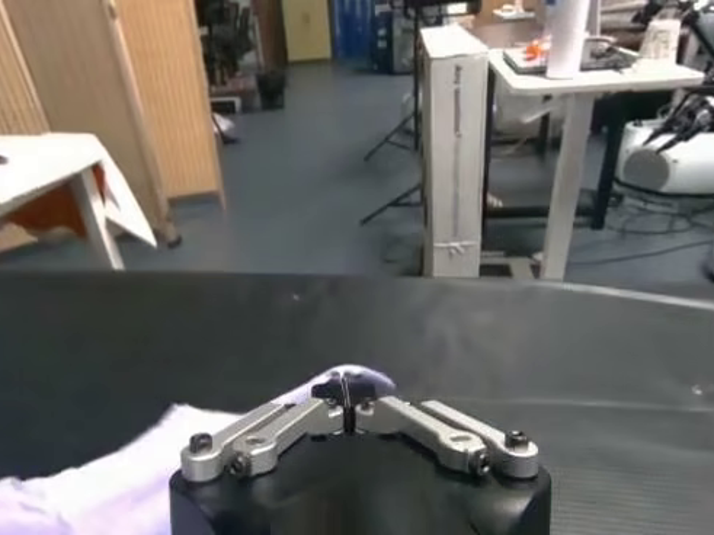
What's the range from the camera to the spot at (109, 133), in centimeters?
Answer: 201.0 centimeters
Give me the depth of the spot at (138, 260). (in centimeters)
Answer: 217.8 centimeters
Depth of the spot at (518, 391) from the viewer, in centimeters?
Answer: 31.1 centimeters
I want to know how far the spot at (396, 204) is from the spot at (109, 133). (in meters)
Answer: 1.316 meters
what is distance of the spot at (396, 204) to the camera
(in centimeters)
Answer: 226.1 centimeters
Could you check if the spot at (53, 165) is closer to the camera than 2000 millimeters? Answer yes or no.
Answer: Yes
